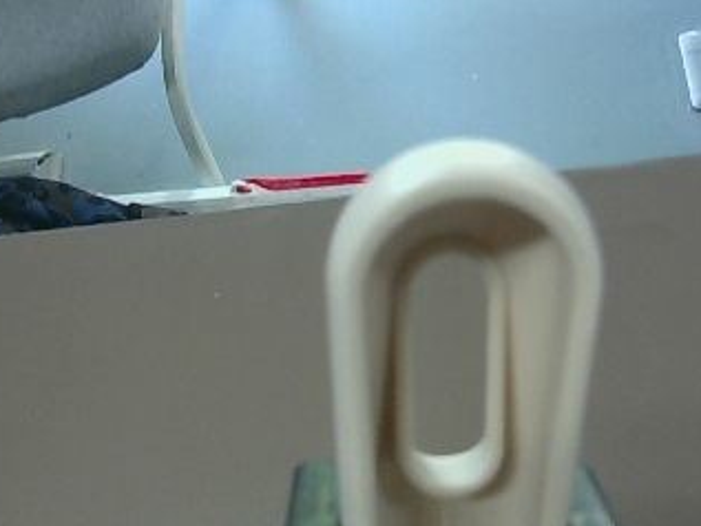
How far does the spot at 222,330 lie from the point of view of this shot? 464 millimeters.
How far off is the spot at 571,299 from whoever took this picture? 122 millimeters.
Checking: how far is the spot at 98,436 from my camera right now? 453 millimeters.
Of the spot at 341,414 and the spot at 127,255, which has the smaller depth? The spot at 341,414.
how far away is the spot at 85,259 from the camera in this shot 493 millimeters.
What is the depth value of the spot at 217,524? 426 millimeters.
